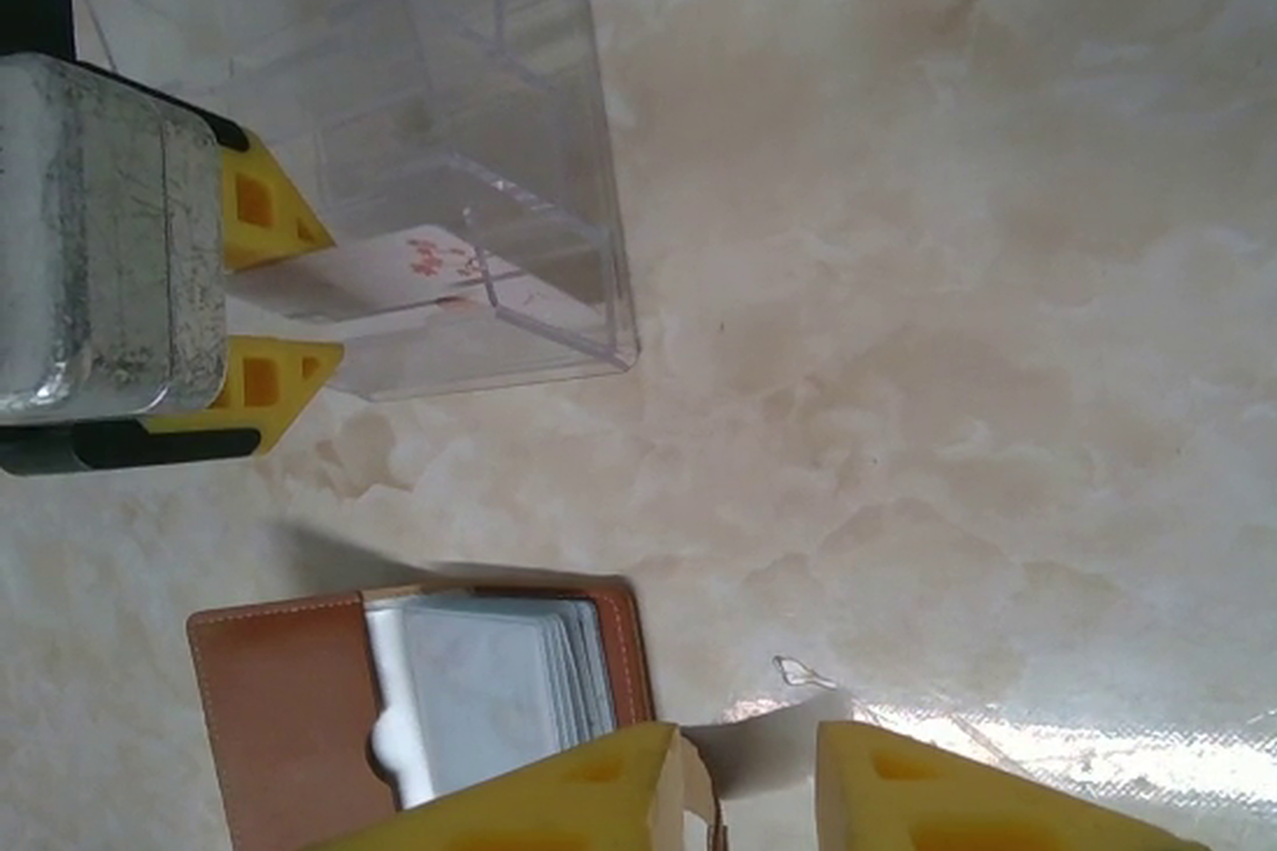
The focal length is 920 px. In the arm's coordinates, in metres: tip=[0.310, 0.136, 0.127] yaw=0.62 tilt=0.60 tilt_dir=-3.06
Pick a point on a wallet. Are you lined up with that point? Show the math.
Wallet: pixel (303, 724)
Spot straight below the gripper: (1025, 509)
Error right in the picture ≈ -0.216 m
Error up in the picture ≈ -0.092 m
Picture right, in the arm's axes = (cos(yaw), sin(yaw)) = (cos(0.62), sin(0.62)) = (0.814, 0.581)
Picture up, in the arm's axes = (-sin(yaw), cos(yaw)) = (-0.581, 0.814)
Move = error right * picture right + error up * picture up = -0.216 * (0.814, 0.581) + (-0.092) * (-0.581, 0.814) = (-0.122, -0.200) m
New position = tip + move = (0.310, 0.136) + (-0.122, -0.200) = (0.188, -0.064) m
Distance to move = sqrt((-0.122)^2 + (-0.200)^2) = 0.234 m
Lined up (within 0.02 m)? 0.234 >= 0.02, so no
